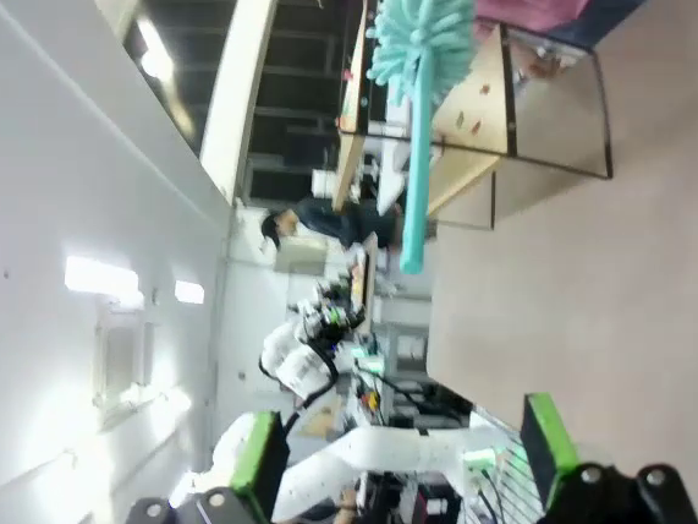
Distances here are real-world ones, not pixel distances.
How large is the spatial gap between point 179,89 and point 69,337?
4.602m

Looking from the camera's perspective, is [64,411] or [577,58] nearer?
[577,58]

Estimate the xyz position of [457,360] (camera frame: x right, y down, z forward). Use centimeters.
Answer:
(25.5, 22.8, 100.0)

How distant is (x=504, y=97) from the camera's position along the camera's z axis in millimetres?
485

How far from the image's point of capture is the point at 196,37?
5.794 m

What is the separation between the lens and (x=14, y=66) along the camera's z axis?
1426mm

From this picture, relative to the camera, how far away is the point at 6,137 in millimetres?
1500

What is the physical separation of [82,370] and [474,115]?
8.745ft

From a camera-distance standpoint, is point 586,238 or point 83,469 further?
point 83,469

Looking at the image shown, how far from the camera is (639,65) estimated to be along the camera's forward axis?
425 millimetres

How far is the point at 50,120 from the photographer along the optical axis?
5.984ft

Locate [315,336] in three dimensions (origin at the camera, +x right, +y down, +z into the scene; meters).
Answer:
(-0.090, 0.201, 1.198)

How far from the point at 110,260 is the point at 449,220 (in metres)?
2.453

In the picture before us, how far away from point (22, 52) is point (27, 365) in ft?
4.936

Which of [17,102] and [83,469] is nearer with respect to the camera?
[17,102]

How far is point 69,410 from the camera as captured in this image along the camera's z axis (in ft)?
7.080

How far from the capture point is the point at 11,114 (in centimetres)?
149.7

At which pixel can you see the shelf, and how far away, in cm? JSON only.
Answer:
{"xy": [485, 103], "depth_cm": 54.5}

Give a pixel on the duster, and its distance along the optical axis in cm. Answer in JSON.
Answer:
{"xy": [418, 54], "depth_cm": 25.0}
